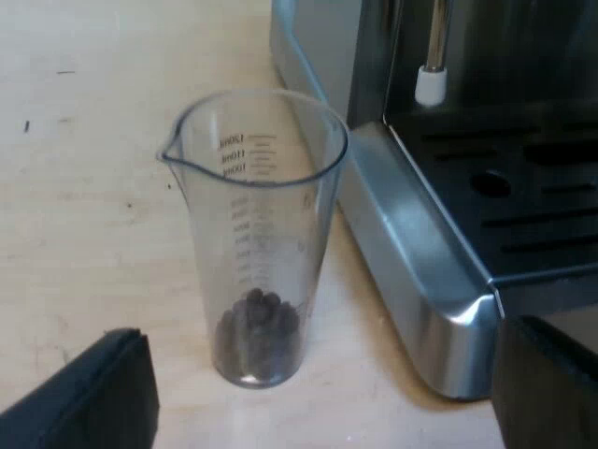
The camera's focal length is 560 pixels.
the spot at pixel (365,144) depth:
27.9 centimetres
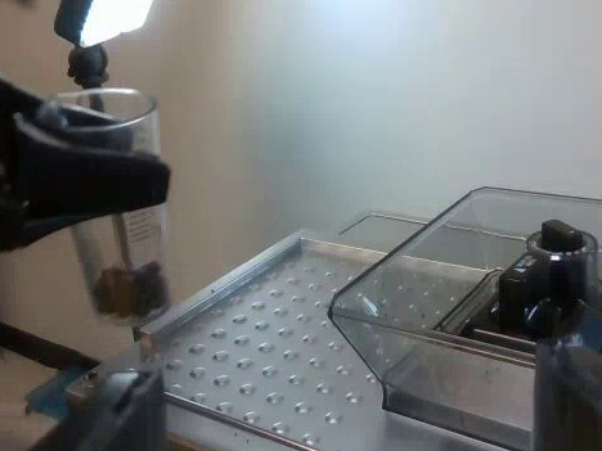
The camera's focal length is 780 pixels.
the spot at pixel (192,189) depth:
172.2 centimetres
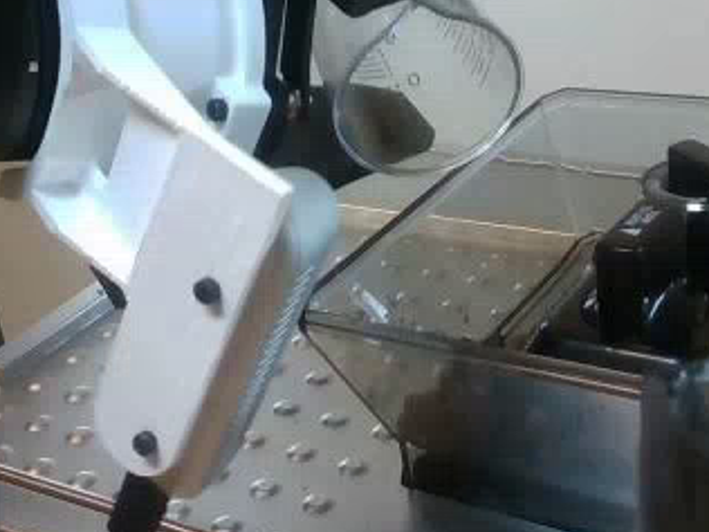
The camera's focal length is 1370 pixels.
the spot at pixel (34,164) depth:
30.8 centimetres
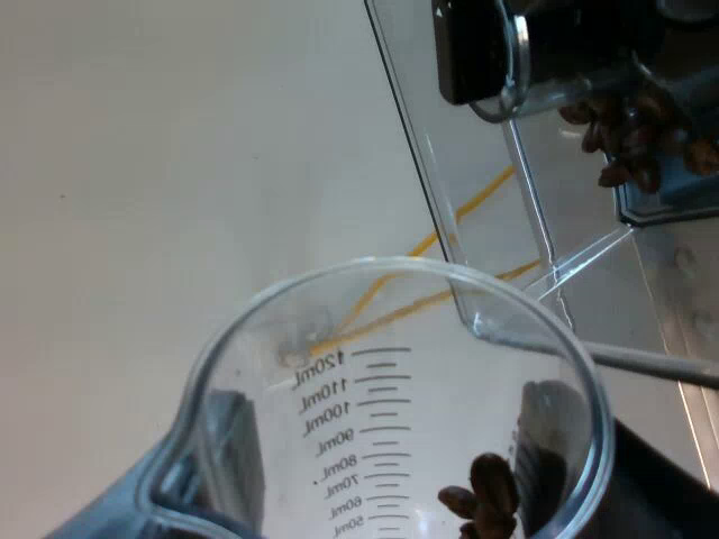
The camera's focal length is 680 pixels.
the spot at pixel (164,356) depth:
73.0 centimetres
